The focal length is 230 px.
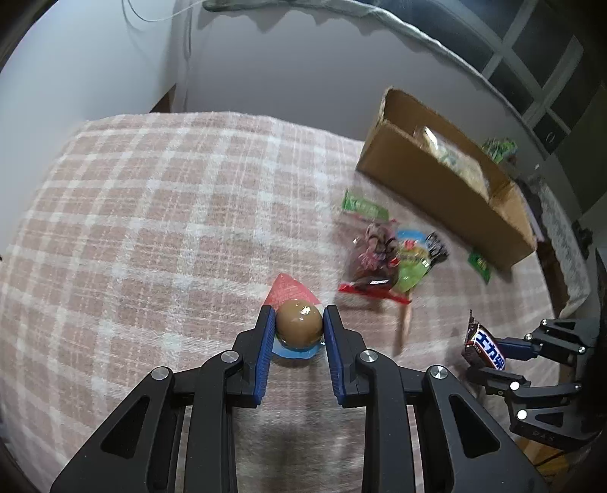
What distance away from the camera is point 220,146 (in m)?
0.19

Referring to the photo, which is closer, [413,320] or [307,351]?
[307,351]

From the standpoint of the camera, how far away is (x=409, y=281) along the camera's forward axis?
163mm

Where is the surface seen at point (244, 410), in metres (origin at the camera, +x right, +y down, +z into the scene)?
(-0.031, 0.089, 0.107)

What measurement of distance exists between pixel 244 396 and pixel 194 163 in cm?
18.4

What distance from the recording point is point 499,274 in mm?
226

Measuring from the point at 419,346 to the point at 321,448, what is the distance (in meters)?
0.10

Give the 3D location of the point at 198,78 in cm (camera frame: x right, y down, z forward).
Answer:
(-28.4, -49.0, 47.6)

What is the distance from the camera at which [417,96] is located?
533 millimetres

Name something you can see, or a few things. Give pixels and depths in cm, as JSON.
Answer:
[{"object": "brown egg-shaped snack", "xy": [299, 322], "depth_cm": 11.3}, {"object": "checked tabletop", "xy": [152, 212], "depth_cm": 14.9}]

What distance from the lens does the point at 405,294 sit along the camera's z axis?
160mm

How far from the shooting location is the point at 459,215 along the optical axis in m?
0.20

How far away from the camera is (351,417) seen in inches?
4.63

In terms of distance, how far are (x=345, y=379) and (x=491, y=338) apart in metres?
0.15

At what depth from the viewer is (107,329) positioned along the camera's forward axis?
104 millimetres

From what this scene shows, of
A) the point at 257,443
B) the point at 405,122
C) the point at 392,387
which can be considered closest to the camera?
the point at 392,387

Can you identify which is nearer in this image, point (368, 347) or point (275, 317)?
point (275, 317)

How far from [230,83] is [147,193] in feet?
1.84
